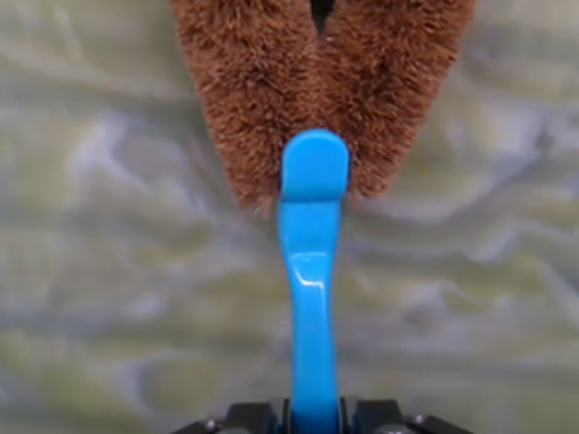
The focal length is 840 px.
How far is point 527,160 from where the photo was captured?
26.6 cm

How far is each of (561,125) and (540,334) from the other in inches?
3.19

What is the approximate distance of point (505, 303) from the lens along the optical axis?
0.959 feet

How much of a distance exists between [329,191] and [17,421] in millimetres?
182

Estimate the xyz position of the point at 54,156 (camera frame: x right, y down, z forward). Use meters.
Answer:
(-0.073, -0.019, 0.264)

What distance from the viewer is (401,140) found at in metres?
0.205

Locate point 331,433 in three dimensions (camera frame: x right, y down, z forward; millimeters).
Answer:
(8, 41, 161)

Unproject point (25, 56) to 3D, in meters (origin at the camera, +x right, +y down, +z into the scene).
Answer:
(-0.077, -0.047, 0.248)

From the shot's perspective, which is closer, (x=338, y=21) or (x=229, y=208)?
(x=338, y=21)

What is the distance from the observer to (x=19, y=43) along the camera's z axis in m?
0.246

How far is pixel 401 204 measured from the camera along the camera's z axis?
27.3 cm

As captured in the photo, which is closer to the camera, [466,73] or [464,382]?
[466,73]

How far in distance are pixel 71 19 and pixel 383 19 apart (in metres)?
0.100

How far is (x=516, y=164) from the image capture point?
0.267 meters

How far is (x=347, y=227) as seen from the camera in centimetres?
27.7

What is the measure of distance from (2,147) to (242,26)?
108mm

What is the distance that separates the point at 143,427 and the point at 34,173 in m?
0.106

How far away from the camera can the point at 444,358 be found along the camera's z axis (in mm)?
303

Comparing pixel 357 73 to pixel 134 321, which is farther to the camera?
pixel 134 321

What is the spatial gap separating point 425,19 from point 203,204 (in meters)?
0.109

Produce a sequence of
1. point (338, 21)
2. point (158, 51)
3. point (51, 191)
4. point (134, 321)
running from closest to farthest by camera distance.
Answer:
point (338, 21)
point (158, 51)
point (51, 191)
point (134, 321)

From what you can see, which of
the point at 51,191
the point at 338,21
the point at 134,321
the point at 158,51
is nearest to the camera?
the point at 338,21

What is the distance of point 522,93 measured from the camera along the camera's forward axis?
10.05 inches
